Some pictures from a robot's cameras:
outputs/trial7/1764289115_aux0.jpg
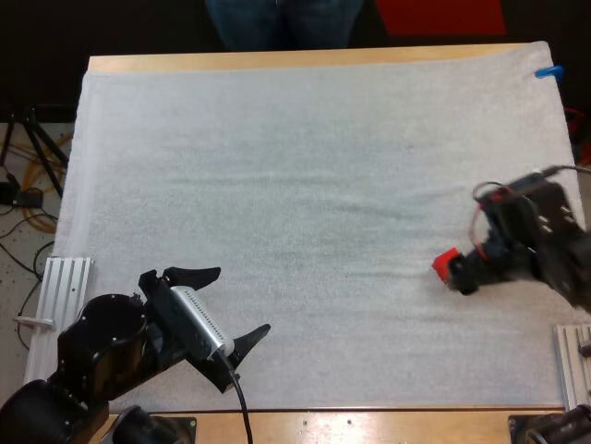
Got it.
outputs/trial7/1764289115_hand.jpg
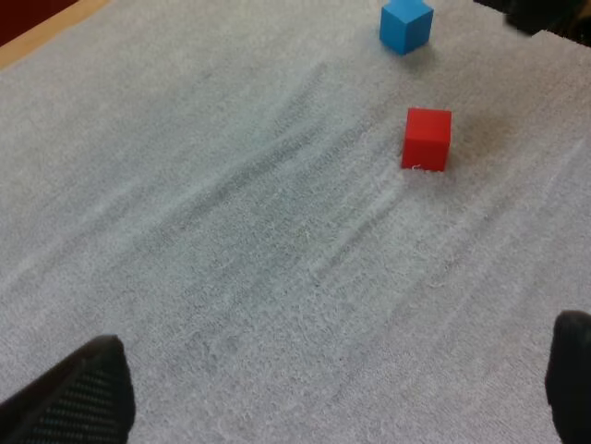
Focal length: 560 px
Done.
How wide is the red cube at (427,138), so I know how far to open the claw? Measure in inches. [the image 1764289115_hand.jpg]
Just about 1.6 inches.
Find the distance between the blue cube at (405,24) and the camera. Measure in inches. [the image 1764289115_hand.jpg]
23.2 inches or so.
